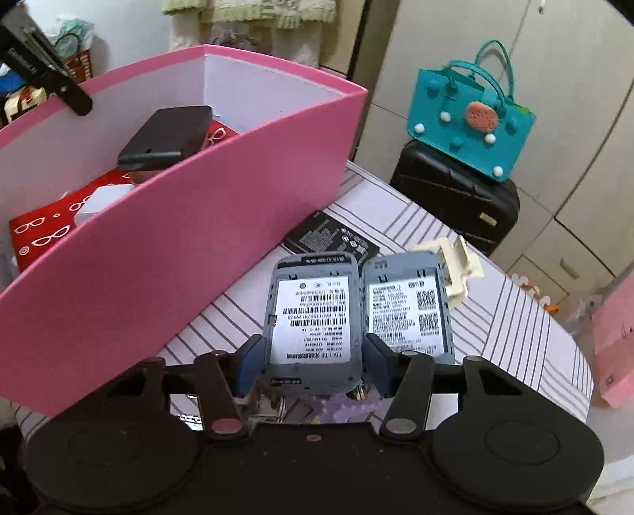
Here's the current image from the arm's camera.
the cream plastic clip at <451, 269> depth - 199mm
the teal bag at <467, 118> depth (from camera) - 542mm
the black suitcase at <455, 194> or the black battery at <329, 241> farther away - the black suitcase
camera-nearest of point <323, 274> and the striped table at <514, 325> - point <323, 274>
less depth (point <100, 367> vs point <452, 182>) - point <100, 367>
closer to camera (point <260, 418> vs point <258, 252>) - point <260, 418>
